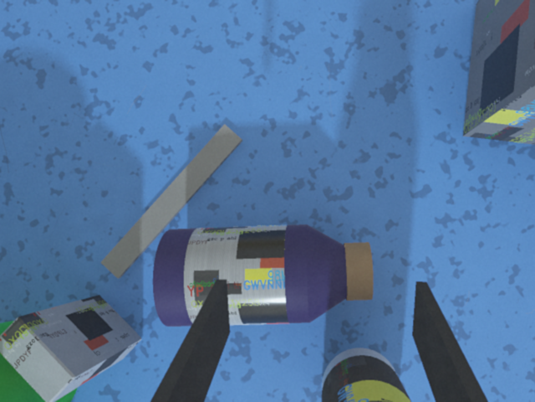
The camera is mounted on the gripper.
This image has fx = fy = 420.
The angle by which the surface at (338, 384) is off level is 90°.
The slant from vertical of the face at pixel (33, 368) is 90°.
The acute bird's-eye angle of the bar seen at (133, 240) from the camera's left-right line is 48°.
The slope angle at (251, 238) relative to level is 50°.
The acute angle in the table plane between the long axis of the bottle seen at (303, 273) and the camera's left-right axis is 1°.
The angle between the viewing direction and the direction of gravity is 9°.
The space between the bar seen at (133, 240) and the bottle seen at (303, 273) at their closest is 1.6 centimeters.
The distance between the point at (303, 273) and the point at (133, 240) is 11.5 centimeters.
